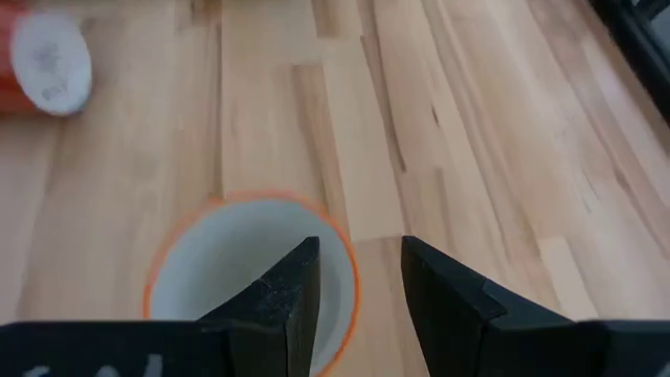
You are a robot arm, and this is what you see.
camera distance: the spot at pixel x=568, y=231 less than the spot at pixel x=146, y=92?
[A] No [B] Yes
B
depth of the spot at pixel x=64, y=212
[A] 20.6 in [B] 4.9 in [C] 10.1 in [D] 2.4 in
C
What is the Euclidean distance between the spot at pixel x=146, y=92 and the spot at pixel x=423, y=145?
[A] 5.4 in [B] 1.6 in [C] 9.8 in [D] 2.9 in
C
